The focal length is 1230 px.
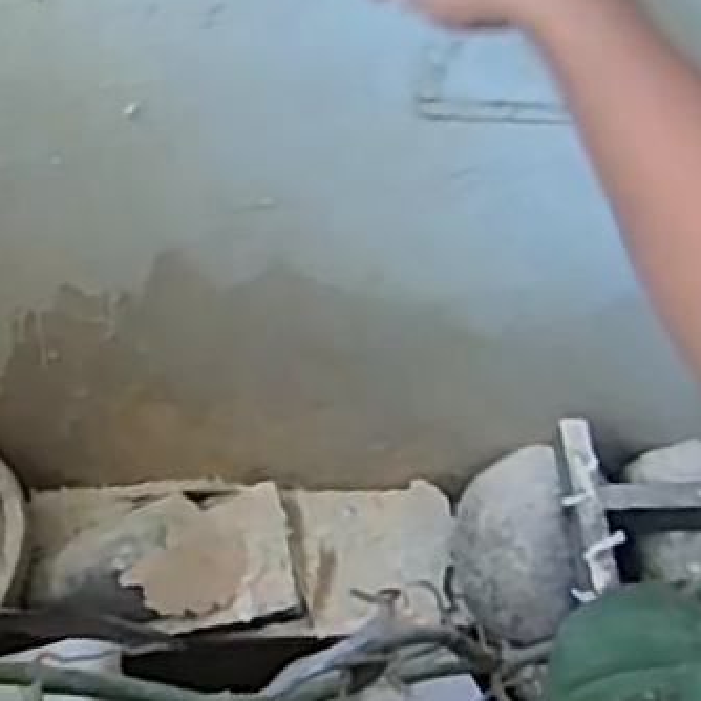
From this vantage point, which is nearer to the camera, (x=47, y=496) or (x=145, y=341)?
(x=145, y=341)

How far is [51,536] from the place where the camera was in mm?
1128

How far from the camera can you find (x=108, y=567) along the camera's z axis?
103.3 centimetres

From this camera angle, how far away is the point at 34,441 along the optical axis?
3.636ft

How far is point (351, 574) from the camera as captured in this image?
1.131 meters

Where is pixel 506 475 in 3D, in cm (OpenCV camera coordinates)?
(13.7, 10.9, 112.6)

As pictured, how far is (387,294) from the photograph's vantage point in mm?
988

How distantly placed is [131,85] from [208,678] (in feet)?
1.710

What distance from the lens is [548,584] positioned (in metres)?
1.044

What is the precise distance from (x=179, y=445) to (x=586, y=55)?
0.720m

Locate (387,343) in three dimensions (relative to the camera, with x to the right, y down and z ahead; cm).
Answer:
(3.0, -0.7, 104.2)

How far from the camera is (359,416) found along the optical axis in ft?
3.661

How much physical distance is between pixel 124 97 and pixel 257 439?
0.422 metres

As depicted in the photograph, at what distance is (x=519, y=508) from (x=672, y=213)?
632 millimetres

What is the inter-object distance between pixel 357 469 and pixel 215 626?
0.198 metres

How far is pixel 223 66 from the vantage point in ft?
2.634

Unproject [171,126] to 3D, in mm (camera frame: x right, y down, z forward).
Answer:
(-124, -155, 835)

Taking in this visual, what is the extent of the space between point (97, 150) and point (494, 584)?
497mm

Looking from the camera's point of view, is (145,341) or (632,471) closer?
(145,341)

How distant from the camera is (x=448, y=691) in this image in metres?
1.107
